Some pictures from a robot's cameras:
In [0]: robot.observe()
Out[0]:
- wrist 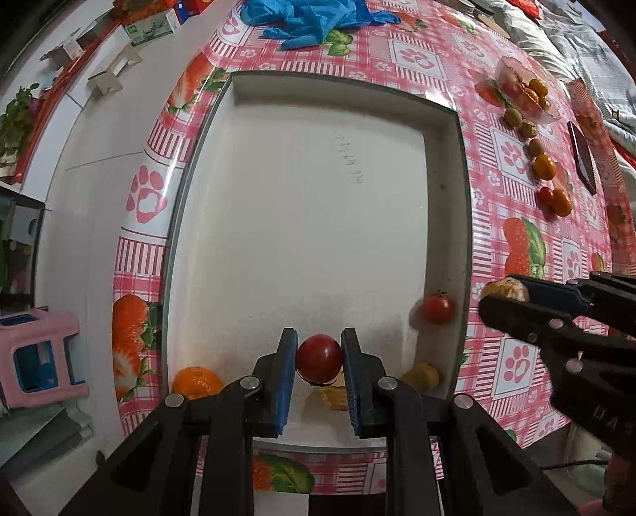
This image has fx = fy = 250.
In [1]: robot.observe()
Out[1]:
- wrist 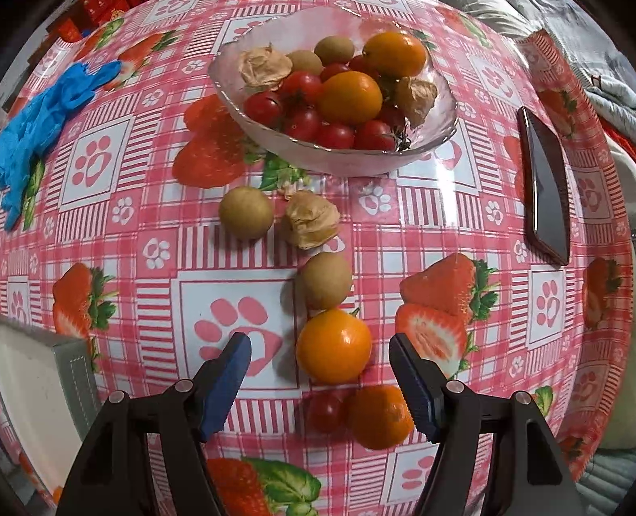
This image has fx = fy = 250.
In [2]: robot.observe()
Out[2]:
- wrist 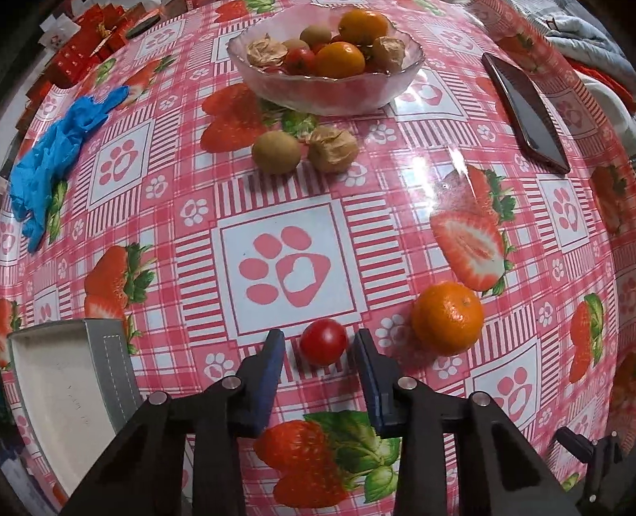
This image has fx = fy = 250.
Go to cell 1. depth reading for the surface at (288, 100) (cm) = 11
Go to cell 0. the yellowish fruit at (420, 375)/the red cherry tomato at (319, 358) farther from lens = yellowish fruit
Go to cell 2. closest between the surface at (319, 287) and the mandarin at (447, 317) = mandarin at (447, 317)
